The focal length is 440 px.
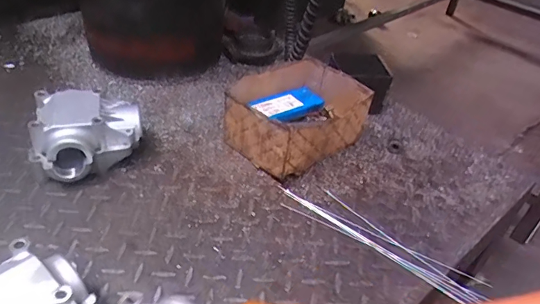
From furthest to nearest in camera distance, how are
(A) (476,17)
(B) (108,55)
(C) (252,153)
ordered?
(A) (476,17)
(B) (108,55)
(C) (252,153)

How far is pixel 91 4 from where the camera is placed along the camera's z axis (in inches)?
30.70

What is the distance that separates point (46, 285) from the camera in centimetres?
41.8

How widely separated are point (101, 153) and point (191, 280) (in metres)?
0.237

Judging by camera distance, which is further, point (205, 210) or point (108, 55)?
point (108, 55)

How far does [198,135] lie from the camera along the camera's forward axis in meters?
0.742

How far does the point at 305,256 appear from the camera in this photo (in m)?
0.570

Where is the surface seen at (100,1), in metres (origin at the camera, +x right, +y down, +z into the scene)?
(-0.291, -0.259, 0.764)

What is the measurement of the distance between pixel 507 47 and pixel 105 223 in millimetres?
1505

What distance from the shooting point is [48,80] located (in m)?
0.844

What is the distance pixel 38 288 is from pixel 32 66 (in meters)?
0.602

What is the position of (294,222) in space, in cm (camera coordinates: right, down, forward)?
(3.4, 9.7, 61.4)

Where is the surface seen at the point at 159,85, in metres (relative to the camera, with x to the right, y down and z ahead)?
(-0.213, -0.129, 0.852)

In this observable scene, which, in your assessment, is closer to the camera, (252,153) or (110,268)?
(110,268)

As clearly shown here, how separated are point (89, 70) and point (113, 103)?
249mm

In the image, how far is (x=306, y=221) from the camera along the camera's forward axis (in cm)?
61.7

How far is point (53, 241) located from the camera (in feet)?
1.830

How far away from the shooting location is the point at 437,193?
0.691m

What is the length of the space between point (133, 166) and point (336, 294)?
358mm

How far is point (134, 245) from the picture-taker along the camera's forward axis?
56.3 centimetres

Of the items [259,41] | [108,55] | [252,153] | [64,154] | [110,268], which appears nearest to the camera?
[110,268]

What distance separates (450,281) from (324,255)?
16.2cm

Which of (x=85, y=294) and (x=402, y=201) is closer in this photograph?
(x=85, y=294)
